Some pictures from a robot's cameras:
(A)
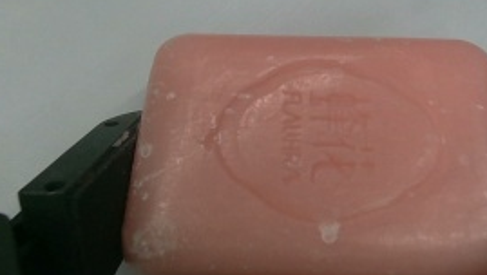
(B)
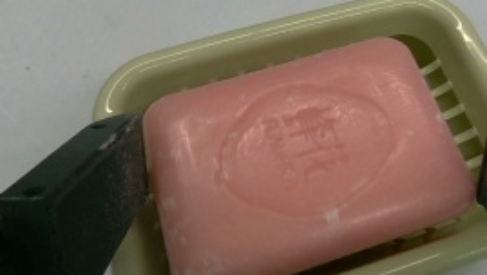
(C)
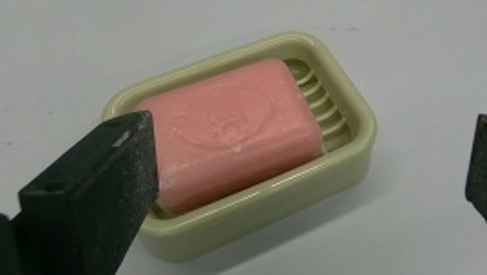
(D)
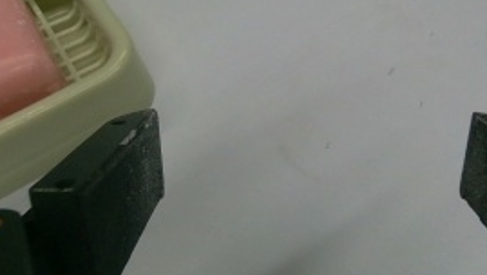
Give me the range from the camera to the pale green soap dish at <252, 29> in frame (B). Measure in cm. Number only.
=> 12.3
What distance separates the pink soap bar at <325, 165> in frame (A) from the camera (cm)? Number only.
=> 6.7
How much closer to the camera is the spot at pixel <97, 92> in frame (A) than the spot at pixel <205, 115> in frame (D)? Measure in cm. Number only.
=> 6.6
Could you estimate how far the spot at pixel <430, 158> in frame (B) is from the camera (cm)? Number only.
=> 9.4
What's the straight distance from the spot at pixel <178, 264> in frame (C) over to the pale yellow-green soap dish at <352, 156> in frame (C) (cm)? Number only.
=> 9.5
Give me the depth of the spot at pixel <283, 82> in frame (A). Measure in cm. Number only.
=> 7.1
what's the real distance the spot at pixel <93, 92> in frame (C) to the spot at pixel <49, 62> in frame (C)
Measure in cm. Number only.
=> 4.4
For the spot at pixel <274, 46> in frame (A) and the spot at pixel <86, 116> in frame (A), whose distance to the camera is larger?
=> spot at pixel <86, 116> in frame (A)
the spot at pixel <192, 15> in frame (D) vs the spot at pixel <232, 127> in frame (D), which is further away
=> spot at pixel <192, 15> in frame (D)
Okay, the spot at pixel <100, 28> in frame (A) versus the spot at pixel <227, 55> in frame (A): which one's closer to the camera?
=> spot at pixel <227, 55> in frame (A)
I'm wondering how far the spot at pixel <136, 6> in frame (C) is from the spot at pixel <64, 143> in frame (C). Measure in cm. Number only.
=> 11.3
